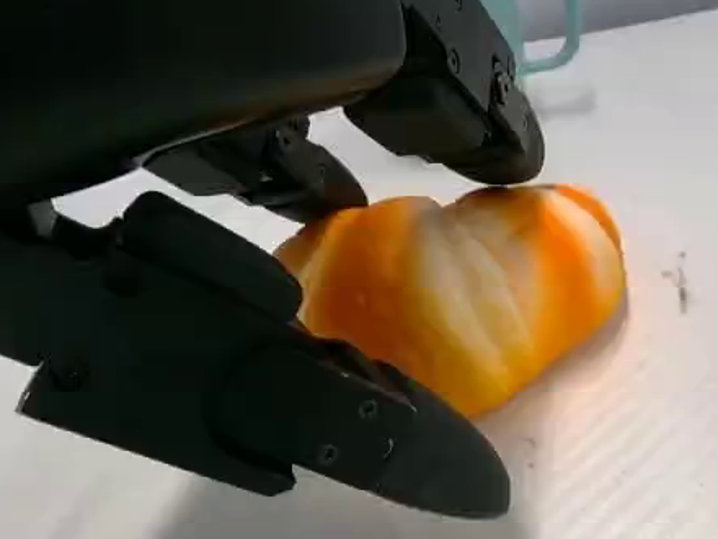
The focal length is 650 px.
Q: Can you measure point (514, 441) to point (594, 409) (cm)? Roughly is fine. Say it as you would aloud.
A: Two centimetres
Q: What is the distance between the camera and point (26, 432) (cm)? Roughly is fine. Say it as you would aloud.
A: Twenty-three centimetres
Q: In this picture, how far from the camera is point (343, 523) (cm)? Roughly is fine. Say it as you would aloud.
A: Fifteen centimetres
Q: Is point (668, 448) further away from the camera than point (85, 536)? (yes/no)
A: No
Q: how about point (594, 409), is it farther than 39 centimetres from the camera
(yes/no)
A: No
Q: What's the distance between point (85, 536) and point (343, 523) (cm)? Roughly is fine. Say it as you would aloud.
A: Seven centimetres
Q: What distance is point (522, 495) from the camera at (cm)? Roughly is fine. Say it as you would aloud.
A: Fourteen centimetres
Q: depth from camera for point (514, 441)
Use cm. Roughly is fine. Say it as you would aloud.
A: Sixteen centimetres
